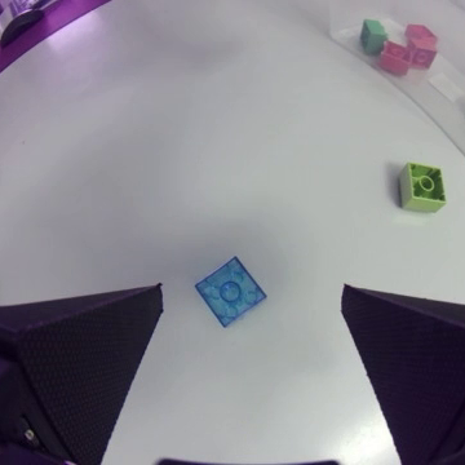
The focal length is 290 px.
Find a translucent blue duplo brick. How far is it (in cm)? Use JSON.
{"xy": [231, 292], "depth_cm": 17.3}
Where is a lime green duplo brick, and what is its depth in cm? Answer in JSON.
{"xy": [420, 186], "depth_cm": 19.6}
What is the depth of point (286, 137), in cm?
23.9
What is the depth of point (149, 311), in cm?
9.3
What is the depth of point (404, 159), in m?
0.23
